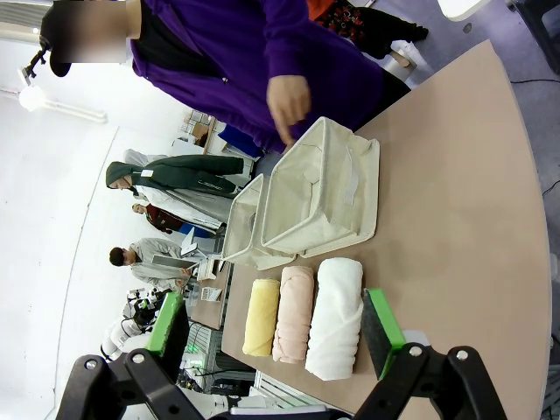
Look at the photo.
Input: Does the camera see the surface at [513, 319] at a greater distance than the surface at [119, 227]? Return JSON.
Output: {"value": false}
Input: For this image, determine the depth of the surface at [297, 331]. (Unit: feet) Return JSON.
Output: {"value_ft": 2.1}
Input: How distant is the surface at [297, 331] from the surface at [418, 356] (feet)? Return JSON.
Output: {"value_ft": 1.9}
Input: What's the distance to the surface at [207, 284] from the camera position (feet)? Return JSON.
Output: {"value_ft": 7.9}
